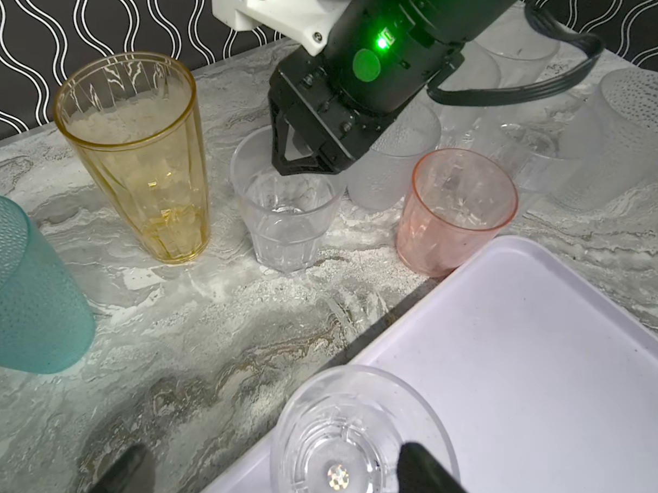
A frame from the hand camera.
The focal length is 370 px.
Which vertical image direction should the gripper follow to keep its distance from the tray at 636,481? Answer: up
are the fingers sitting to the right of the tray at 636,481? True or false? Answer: false
